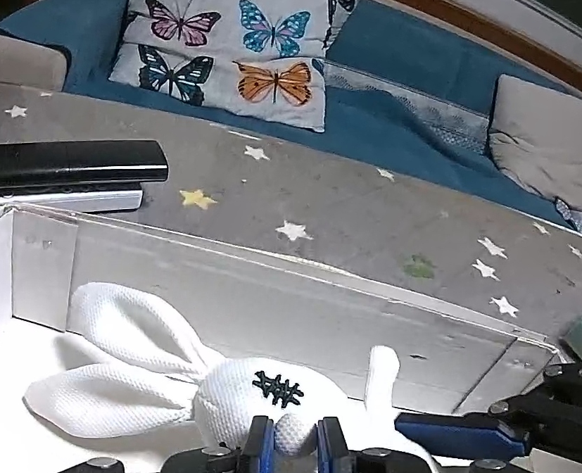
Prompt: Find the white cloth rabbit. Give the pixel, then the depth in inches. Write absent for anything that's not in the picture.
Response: <250, 393>, 6 inches

